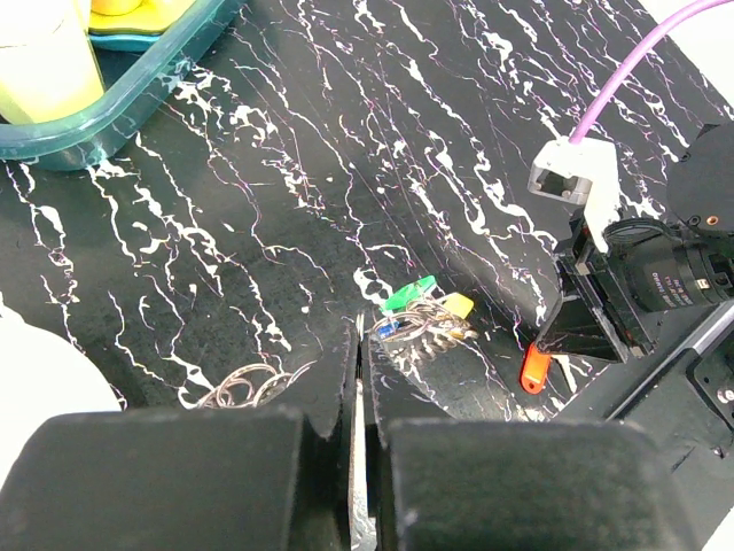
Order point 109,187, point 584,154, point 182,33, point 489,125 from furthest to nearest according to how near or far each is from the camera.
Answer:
point 489,125, point 109,187, point 182,33, point 584,154

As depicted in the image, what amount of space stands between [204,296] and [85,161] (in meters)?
0.143

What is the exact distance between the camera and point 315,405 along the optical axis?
0.270 feet

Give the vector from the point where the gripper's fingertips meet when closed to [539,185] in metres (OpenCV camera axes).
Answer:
(0.115, -0.082, 0.146)

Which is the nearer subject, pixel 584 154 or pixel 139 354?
pixel 584 154

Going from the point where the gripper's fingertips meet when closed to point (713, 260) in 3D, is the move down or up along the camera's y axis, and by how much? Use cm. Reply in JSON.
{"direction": "up", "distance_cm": 3.1}

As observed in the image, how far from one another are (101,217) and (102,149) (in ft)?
0.176

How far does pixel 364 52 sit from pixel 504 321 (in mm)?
313

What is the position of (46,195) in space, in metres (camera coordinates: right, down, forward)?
(-0.255, -0.066, 0.350)

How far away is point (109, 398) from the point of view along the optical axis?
0.282 metres

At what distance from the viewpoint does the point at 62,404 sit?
29.0 centimetres

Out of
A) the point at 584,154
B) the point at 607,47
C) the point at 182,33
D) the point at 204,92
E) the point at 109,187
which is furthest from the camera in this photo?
the point at 607,47

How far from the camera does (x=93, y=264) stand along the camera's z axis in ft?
1.122

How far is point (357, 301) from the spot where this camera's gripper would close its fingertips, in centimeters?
23.3

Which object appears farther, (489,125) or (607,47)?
(607,47)

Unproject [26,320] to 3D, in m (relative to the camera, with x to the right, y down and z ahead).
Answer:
(-0.247, 0.030, 0.319)

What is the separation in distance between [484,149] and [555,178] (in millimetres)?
191

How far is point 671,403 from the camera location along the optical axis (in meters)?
0.420

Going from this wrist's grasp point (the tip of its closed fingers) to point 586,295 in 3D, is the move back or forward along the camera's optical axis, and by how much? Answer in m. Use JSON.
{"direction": "forward", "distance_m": 0.159}

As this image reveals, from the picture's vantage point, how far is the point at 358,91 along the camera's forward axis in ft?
1.482

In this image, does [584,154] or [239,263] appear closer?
[584,154]

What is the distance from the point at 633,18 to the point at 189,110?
589mm

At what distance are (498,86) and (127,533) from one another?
548 mm

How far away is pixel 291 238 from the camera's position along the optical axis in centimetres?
38.6

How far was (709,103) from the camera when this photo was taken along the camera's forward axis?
0.576 meters

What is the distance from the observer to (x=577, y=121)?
1.677 ft

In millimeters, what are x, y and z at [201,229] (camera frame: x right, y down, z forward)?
(-139, -42, 370)
